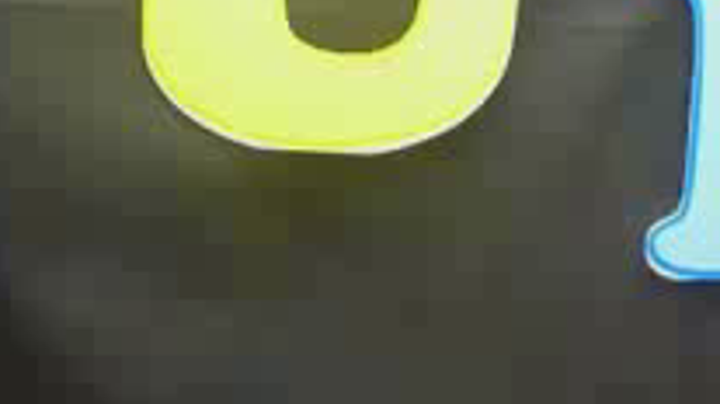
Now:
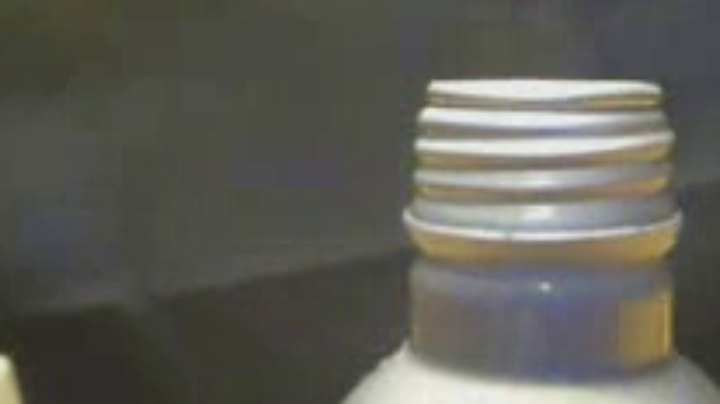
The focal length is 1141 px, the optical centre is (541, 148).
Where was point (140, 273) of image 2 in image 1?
out of view
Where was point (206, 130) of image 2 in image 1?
[346, 356]
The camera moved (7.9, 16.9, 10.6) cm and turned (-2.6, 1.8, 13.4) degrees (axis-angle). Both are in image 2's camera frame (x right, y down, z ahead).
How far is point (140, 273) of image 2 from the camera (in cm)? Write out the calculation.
Match in image 1: out of view, so can't triangulate
Depth ≈ 64.5 cm
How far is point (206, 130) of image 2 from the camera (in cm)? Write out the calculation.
Match in image 1: (346, 356)
Lens distortion: too large to triangulate
Depth ≈ 65.5 cm
